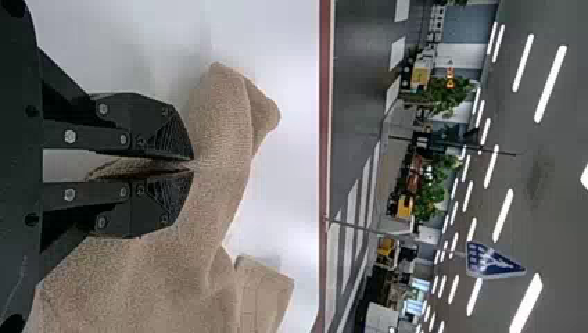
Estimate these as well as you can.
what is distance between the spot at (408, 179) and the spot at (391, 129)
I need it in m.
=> 5.201 metres
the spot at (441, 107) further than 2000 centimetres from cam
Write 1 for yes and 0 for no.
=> 0
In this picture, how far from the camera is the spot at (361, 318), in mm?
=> 8133 millimetres
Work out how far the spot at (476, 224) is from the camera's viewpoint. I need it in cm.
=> 836.0 centimetres
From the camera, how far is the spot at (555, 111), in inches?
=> 180.1 inches
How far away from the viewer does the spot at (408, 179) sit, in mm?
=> 11281 millimetres
